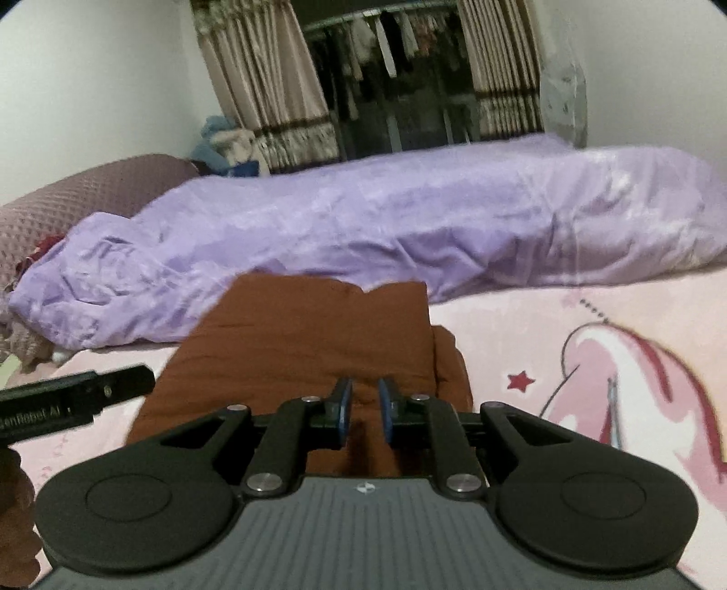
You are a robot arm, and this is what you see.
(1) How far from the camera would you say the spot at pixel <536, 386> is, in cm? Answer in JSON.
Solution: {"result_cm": 28.7}
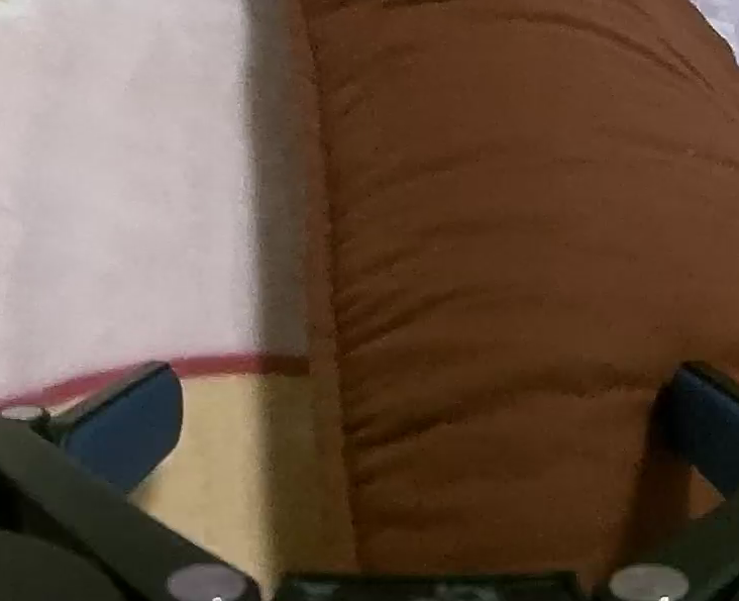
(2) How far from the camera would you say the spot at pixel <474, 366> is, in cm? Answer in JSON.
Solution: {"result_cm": 15.1}
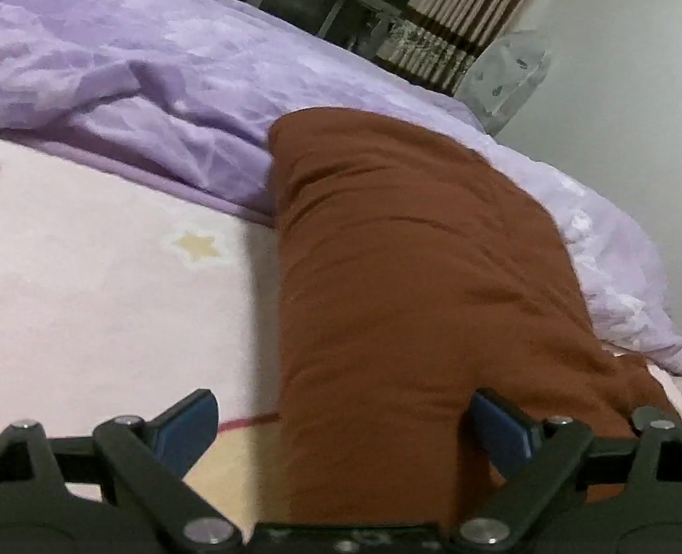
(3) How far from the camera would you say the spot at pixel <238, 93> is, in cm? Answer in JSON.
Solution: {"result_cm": 42.0}
